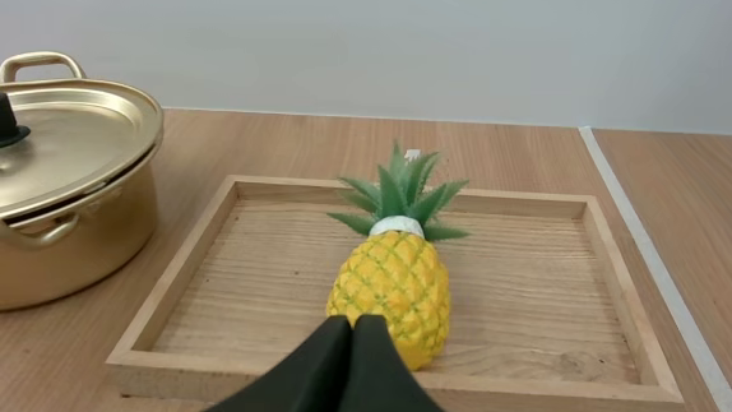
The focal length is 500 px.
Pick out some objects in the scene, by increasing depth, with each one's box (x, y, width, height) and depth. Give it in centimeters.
yellow toy pineapple: [326, 144, 141, 226]; 21.6 cm
gold metal pot: [0, 52, 163, 258]; 24.8 cm

